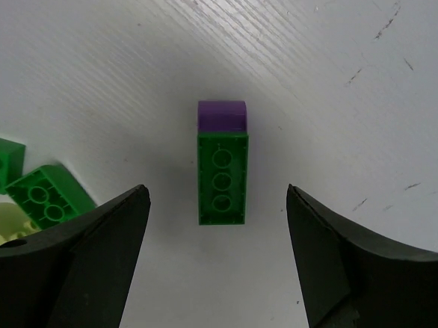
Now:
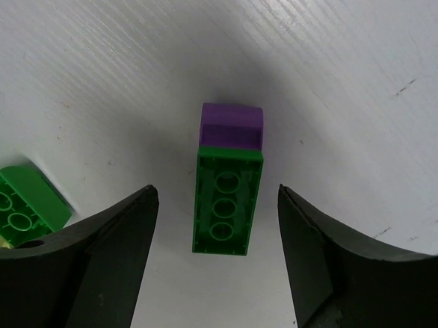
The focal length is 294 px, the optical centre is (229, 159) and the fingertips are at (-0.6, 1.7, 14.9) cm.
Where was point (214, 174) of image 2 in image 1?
[211, 152]
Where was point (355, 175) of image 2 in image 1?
[328, 153]
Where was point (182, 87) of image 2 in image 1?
[181, 90]
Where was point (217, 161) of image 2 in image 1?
[212, 141]
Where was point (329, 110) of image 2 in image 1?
[298, 100]
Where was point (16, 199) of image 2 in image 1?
[52, 192]
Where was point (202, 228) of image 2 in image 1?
[206, 201]
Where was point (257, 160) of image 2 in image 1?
[243, 137]
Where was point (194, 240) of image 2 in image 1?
[200, 213]
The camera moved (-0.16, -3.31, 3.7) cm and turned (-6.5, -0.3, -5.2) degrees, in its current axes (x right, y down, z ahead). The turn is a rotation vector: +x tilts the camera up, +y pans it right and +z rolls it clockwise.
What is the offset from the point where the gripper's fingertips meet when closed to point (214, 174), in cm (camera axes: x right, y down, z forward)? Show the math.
Match in image 1: (211, 152)
Lens distortion: small
Corrected for the turn = (211, 152) rotated by (6.5, 0.3, 5.2) degrees = (215, 117)
Disparity in y = 117 - 174 = -57 px
Pixels from centre = 117 - 159 = -42 px
Depth = (focal length · move down - pixels from centre · move ahead) / disparity = (294 · (-3.31) - (-42) · 3.7) / (-57) = (-973.14 - (-155.4)) / (-57) = -817.74 / (-57) = 14.3 cm
Right of the camera = (x - centre x) · depth / focal length = (214 - 229) · 14.3 / 294 = -0.7 cm
Down from the camera = (y - centre y) · depth / focal length = (174 - 159) · 14.3 / 294 = 0.7 cm
From the fingertips = (right, down, depth) - fingertips = (-0.7, 0.7, 14.3) - (-0.6, 1.7, 14.9) = (-0.1, -1.0, -0.6) cm
Between the fingers? yes
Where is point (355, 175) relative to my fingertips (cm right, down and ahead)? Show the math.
Match in image 1: (328, 153)
Lens distortion: small
Corrected for the turn = (328, 153) rotated by (6.5, 0.3, 5.2) degrees = (332, 129)
Disparity in y = 129 - 175 = -46 px
Pixels from centre = 129 - 159 = -30 px
Depth = (focal length · move down - pixels from centre · move ahead) / disparity = (294 · (-3.31) - (-30) · 3.7) / (-46) = (-973.14 - (-111)) / (-46) = -862.14 / (-46) = 18.7 cm
Right of the camera = (x - centre x) · depth / focal length = (355 - 229) · 18.7 / 294 = 8.0 cm
Down from the camera = (y - centre y) · depth / focal length = (175 - 159) · 18.7 / 294 = 1.0 cm
From the fingertips = (right, down, depth) - fingertips = (8.0, 1.0, 18.7) - (-0.6, 1.7, 14.9) = (8.6, -0.7, 3.8) cm
Between the fingers? no
